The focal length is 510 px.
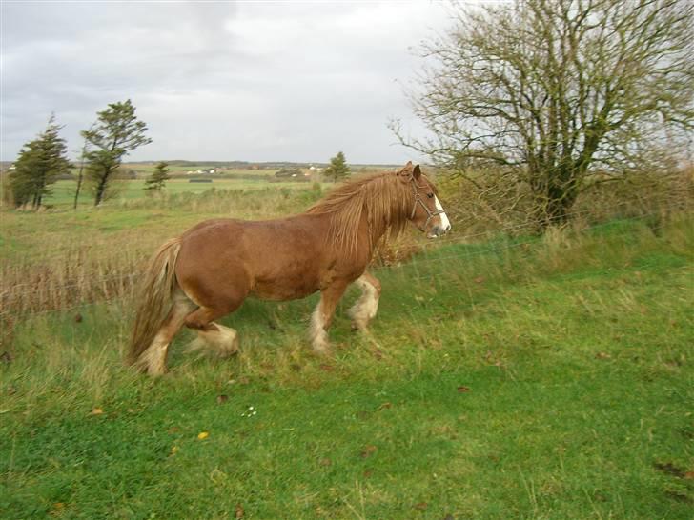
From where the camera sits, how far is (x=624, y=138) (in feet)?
29.2

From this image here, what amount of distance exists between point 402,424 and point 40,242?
10257mm

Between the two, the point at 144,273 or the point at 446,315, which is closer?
the point at 144,273

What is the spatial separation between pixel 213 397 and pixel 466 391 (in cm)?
247

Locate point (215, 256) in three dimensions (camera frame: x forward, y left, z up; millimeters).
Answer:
(5348, 1377, 35)

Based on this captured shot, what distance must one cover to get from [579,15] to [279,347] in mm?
7791

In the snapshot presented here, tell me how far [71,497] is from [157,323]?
7.04ft

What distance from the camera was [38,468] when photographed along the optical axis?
3918 mm

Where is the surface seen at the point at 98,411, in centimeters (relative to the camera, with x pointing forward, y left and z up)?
(470, 229, -140)

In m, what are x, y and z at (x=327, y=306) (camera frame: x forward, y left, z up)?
(6.04, 0.23, -0.55)

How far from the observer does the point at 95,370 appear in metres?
5.20

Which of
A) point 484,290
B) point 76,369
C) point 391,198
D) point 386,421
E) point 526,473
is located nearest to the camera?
point 526,473

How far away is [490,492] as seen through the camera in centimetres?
341

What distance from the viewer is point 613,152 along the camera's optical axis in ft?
30.1

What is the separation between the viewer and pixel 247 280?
18.1ft

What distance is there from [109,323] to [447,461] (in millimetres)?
4786

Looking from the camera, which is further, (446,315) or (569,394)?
(446,315)

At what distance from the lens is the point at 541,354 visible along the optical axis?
18.0 ft

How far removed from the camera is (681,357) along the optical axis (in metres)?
5.16

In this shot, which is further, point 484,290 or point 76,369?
point 484,290

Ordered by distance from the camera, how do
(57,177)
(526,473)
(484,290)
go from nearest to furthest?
1. (526,473)
2. (484,290)
3. (57,177)

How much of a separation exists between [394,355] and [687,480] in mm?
2891

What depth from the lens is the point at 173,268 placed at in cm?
540
